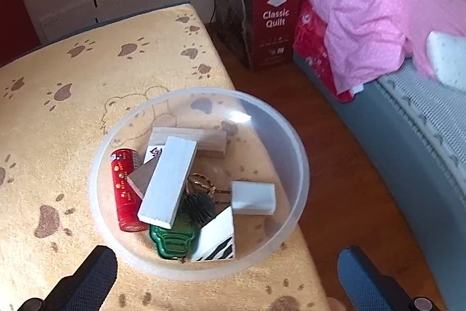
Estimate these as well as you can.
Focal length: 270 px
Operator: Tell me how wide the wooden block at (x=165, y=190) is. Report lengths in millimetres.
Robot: That'd be about 32 millimetres.
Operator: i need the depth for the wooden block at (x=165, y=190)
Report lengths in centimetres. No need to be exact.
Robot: Roughly 24 centimetres from the viewpoint.
